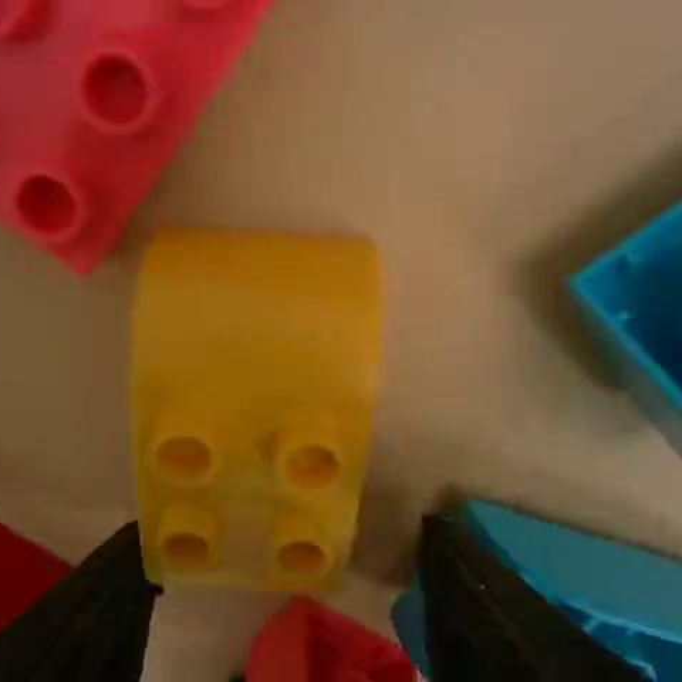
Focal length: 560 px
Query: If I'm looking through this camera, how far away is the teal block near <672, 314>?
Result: 72 millimetres
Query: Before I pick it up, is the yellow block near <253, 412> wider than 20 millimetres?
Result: yes
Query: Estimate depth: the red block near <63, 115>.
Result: 68 millimetres
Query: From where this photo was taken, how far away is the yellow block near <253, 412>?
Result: 72 millimetres
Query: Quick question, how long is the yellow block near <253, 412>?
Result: 54 millimetres
